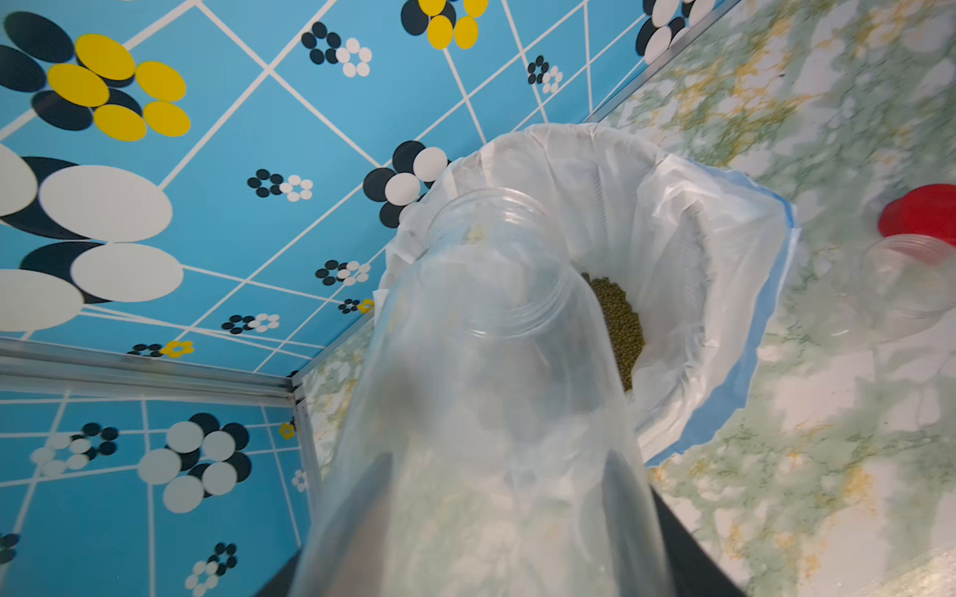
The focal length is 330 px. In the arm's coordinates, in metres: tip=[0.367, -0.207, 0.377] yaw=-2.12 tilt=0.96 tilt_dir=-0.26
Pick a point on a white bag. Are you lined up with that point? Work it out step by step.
White bag: at (668, 225)
Going straight down, the gripper lands at: (609, 452)
Error right in the image ~ 0.076 m
Error up in the image ~ 0.124 m
Image right, in the arm's axes = (cos(yaw), sin(yaw)) = (cos(-2.12), sin(-2.12)) = (-0.522, -0.853)
Image up, in the arm's axes = (-sin(yaw), cos(yaw)) = (0.853, -0.522)
Move = error right * image right + error up * image up = 0.076 * (-0.522, -0.853) + 0.124 * (0.853, -0.522) = (0.066, -0.130) m
Target = tip + move = (0.367, -0.207) + (0.066, -0.130) = (0.433, -0.337) m
Length of the move = sqrt(0.066**2 + (-0.130)**2) = 0.146 m
Lined up (within 0.02 m)? 0.146 >= 0.02, so no
